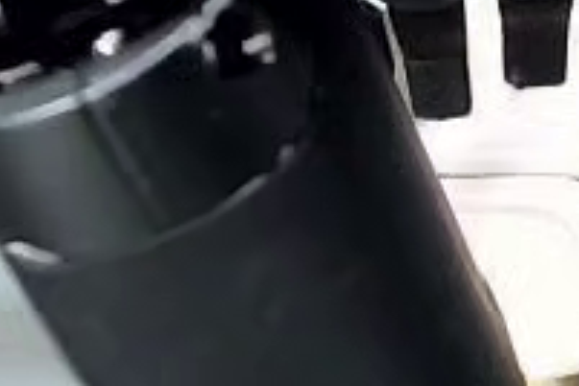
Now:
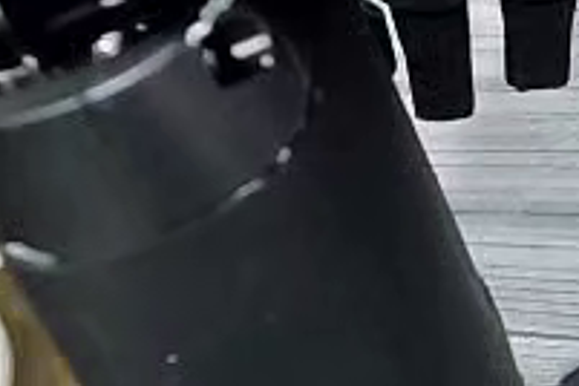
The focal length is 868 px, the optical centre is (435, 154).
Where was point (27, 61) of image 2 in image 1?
on the gripper
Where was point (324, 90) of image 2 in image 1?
on the gripper
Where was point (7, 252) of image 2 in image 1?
on the gripper
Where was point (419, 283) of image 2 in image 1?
on the gripper
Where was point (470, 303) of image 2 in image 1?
on the gripper
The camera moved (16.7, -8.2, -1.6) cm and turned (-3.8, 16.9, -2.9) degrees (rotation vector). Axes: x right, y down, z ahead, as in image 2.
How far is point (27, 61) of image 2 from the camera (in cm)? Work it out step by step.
Same point in image 1: it moves with the camera, so can't triangulate
Depth ≈ 6.0 cm
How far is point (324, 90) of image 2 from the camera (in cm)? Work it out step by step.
Same point in image 1: it moves with the camera, so can't triangulate
Depth ≈ 6.8 cm
